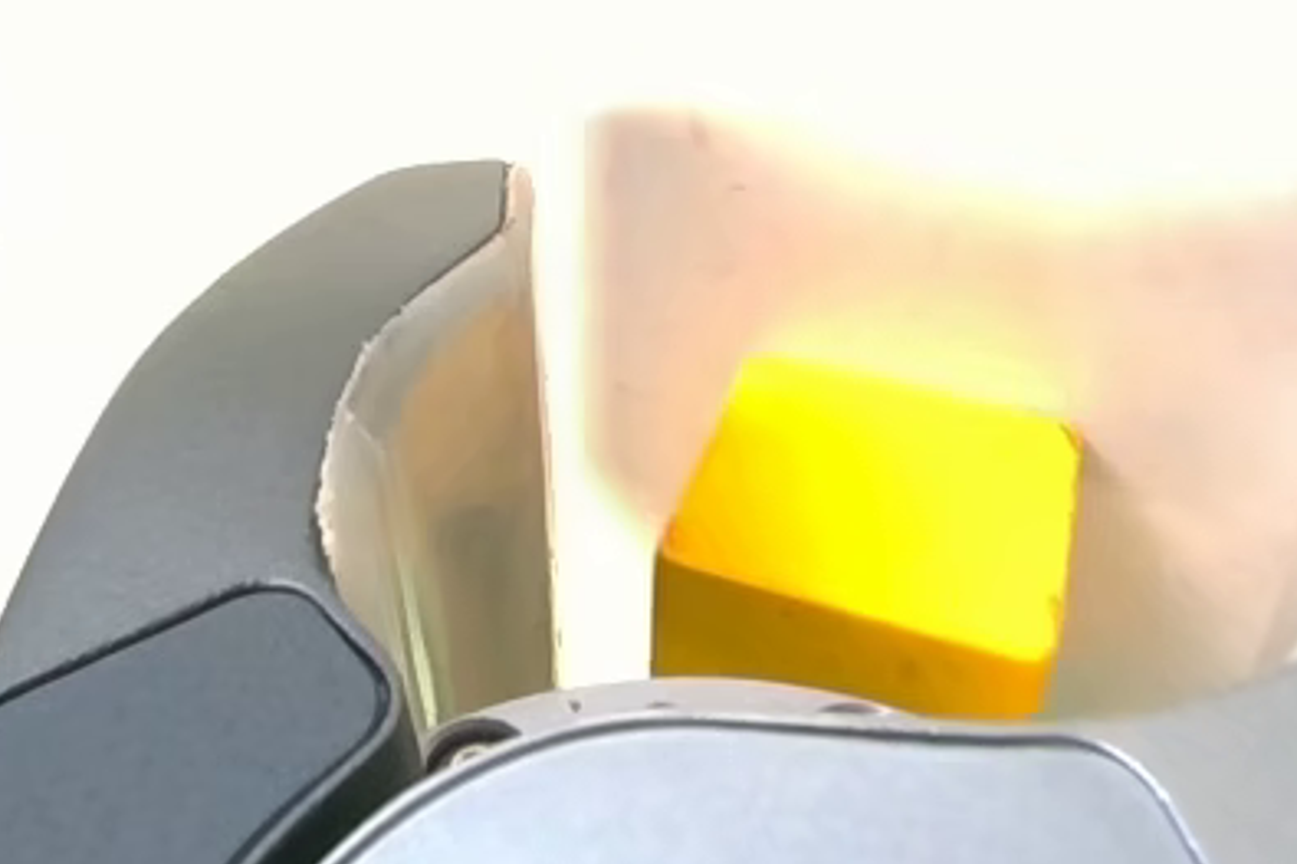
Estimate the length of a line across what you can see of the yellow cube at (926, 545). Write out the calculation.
True size ≈ 4.0 cm
Opposite edges: (681, 509), (1068, 567)
Size in pixels = √((1068 - 681)² + (567 - 509)²) = 391 px
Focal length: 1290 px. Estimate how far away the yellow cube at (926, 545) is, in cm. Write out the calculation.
Depth = focal length · true size / size in pixels = 1290 · 4.0 / 391 = 13.2 cm
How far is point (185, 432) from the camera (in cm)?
8.4
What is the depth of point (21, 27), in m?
0.188
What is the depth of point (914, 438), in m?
0.148
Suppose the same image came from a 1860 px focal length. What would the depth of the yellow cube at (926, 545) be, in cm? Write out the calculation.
Depth = focal length · true size / size in pixels = 1860 · 4.0 / 391 = 19.0 cm
